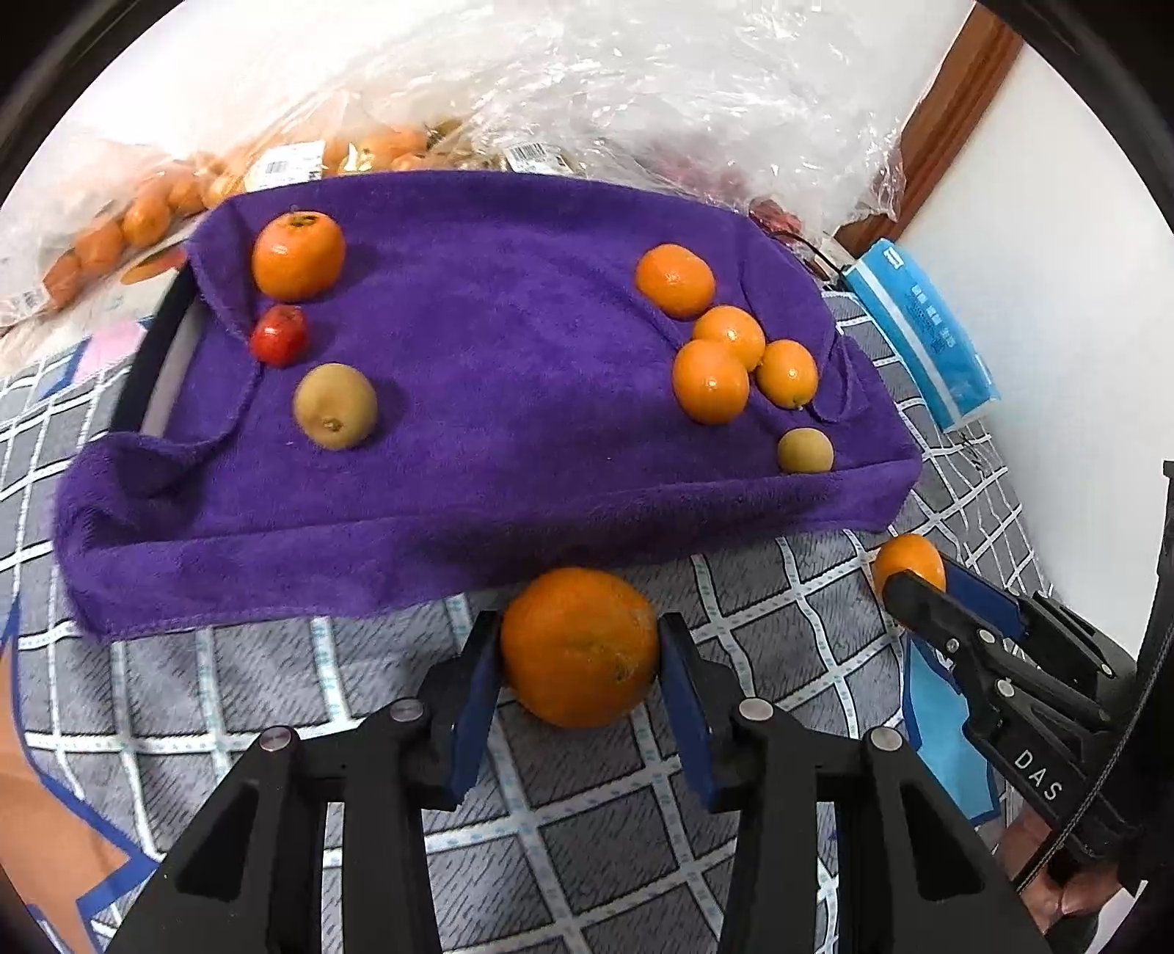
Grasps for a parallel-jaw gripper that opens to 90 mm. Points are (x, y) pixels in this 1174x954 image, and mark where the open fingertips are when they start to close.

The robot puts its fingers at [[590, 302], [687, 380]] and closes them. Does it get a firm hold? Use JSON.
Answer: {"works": false, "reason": "finger_hits_object"}

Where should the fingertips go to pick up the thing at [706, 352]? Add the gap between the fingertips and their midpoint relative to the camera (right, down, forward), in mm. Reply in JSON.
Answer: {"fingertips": [[646, 354], [753, 435]], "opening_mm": 57, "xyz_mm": [51, -49, 181]}

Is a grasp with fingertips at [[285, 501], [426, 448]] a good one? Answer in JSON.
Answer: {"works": false, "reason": "slips"}

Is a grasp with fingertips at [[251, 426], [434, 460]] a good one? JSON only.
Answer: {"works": true}

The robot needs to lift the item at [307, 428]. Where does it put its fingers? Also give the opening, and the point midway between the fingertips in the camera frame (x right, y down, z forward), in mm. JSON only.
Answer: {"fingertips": [[274, 450], [407, 401]], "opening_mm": 49, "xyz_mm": [-79, -28, 133]}

